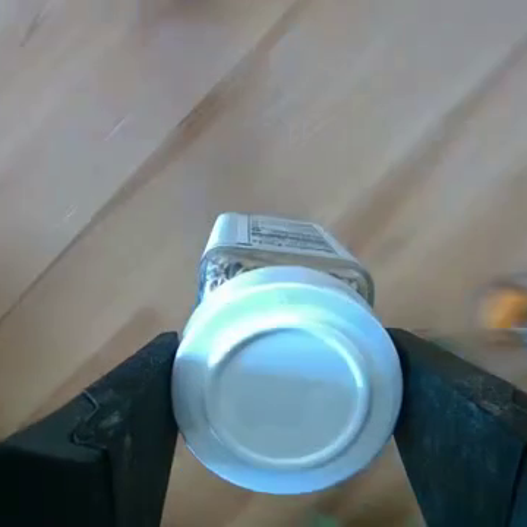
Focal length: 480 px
Quick check: width of the white lid at (x=186, y=395)?
1) 26 mm
2) 42 mm
3) 66 mm
2) 42 mm
In three-dimensional space, how far apart are the white lid at (x=186, y=395) and the white-lidded spice jar at (x=290, y=388) in millimetres?
19 mm
